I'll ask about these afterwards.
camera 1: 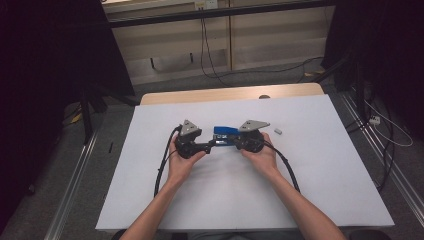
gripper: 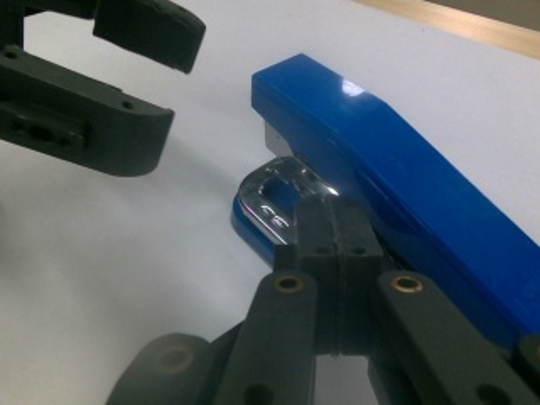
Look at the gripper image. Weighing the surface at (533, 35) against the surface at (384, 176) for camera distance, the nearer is the surface at (384, 176).
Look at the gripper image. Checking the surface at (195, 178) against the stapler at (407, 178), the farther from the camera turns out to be the surface at (195, 178).
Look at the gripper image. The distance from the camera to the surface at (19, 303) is 5.5 inches.
